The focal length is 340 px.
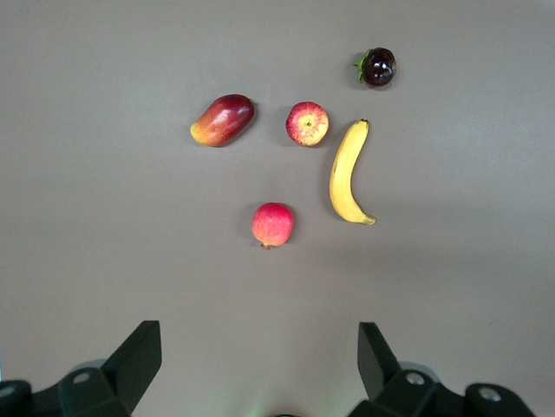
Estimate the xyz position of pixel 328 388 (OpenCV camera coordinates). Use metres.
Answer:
(0.102, 0.376, 0.713)

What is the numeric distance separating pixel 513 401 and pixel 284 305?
611 mm

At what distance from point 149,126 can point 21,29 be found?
0.29 meters

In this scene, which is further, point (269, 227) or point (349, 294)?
point (349, 294)

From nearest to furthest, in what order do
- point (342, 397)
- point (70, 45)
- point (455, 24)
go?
point (455, 24) < point (70, 45) < point (342, 397)

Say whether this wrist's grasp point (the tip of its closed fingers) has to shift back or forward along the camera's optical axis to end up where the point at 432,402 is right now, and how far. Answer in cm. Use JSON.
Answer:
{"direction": "back", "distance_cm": 6.8}

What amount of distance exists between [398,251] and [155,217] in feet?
1.59

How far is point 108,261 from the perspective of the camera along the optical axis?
69.4cm

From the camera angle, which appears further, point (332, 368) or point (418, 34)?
point (332, 368)

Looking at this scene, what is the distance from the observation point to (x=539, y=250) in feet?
2.09

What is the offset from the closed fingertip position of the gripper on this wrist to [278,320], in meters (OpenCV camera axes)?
(0.007, 0.160, 0.529)

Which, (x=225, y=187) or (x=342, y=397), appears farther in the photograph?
(x=342, y=397)

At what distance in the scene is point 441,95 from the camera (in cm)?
60.1

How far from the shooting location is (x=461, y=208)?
2.072ft

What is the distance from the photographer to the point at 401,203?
63.7 cm

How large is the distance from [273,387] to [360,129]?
560 millimetres

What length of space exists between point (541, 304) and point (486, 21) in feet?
1.77

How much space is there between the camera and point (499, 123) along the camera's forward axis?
23.72 inches

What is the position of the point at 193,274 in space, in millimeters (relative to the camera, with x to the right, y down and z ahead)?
(-177, 128, 688)

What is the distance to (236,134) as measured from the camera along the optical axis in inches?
23.83

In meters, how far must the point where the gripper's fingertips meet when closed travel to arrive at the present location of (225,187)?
0.51

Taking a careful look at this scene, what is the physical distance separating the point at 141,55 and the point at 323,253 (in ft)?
1.66

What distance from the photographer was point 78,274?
27.66 inches

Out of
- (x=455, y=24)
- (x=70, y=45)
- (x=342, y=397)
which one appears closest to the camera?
(x=455, y=24)

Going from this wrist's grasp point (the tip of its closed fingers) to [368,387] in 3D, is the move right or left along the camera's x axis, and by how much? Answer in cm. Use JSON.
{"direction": "right", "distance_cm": 4.6}

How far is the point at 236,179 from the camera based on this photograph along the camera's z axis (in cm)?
64.8

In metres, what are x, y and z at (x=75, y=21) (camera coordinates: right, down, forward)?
(-0.380, -0.353, 0.616)
